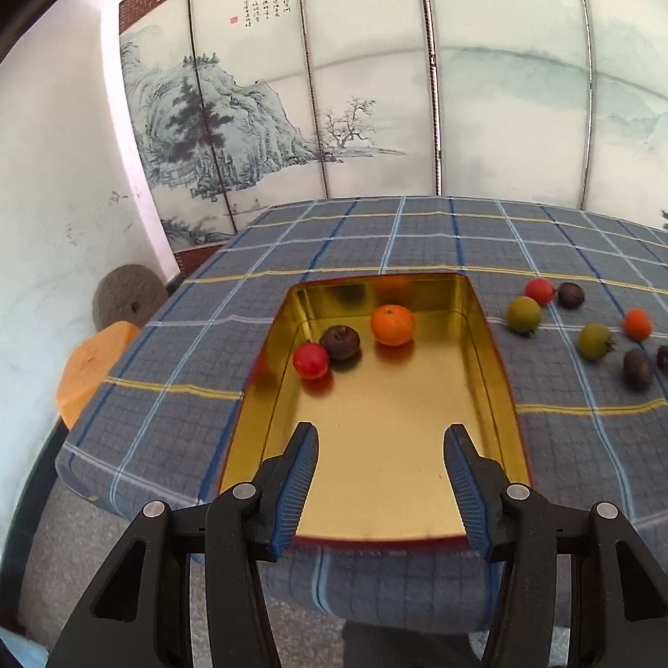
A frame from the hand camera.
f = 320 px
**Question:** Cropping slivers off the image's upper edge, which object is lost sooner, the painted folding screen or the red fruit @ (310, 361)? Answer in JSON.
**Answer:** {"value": "the painted folding screen"}

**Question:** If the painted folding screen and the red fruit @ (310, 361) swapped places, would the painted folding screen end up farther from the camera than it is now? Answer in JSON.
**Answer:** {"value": "no"}

